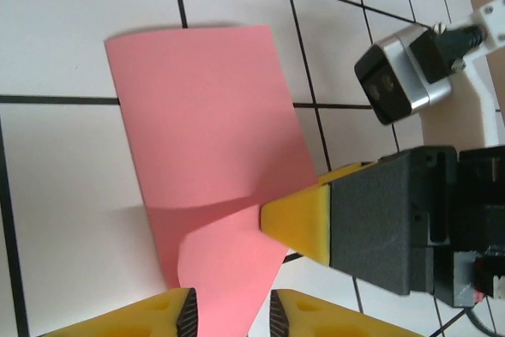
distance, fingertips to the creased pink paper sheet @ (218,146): 11.7 cm.
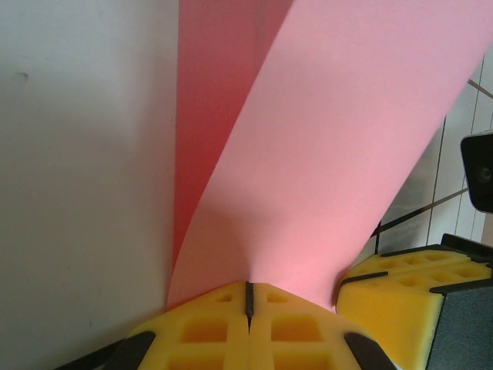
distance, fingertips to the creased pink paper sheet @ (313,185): 4.1 cm.
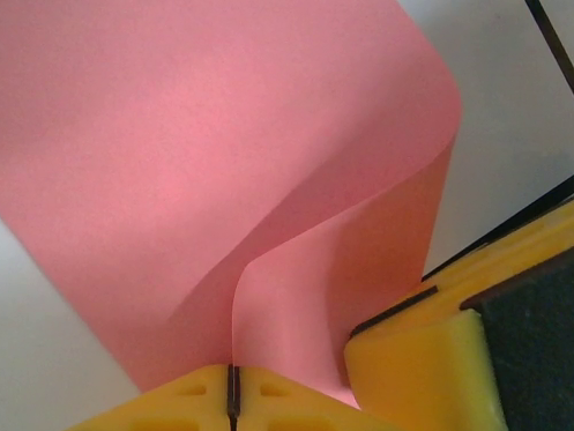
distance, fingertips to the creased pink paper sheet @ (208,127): 5.5 cm.
